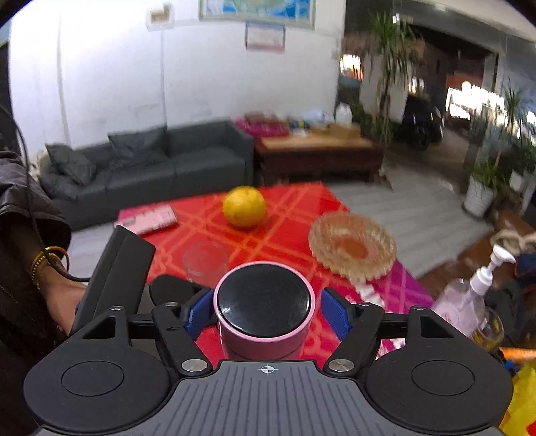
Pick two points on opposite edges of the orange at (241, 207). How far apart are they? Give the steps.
Real size ~ 10.2 cm
Edges: (221, 207), (266, 207)
Size in the image = 266 - 221 = 45 px
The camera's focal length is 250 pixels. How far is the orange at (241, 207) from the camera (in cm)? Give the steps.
Depth = focal length * real size / size in the image = 250 * 10.2 / 45 = 56.7 cm
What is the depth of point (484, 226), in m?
2.044
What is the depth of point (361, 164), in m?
2.345
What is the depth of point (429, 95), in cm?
254.8
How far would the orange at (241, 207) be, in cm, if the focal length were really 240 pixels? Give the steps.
Depth = focal length * real size / size in the image = 240 * 10.2 / 45 = 54.4 cm
